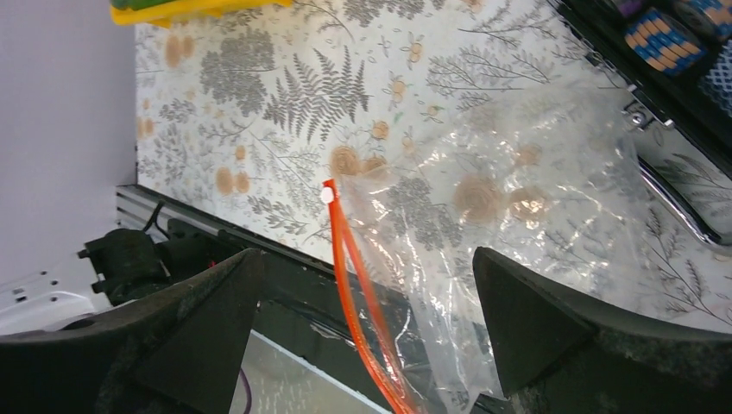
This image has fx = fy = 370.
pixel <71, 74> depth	628 mm
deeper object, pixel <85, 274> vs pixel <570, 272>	pixel <85, 274>
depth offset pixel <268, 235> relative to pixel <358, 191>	90 mm
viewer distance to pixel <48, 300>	396 mm
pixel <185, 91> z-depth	550 mm
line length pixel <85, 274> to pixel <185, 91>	286 mm
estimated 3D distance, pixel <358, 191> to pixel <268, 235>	157 mm
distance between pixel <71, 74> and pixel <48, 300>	435 mm
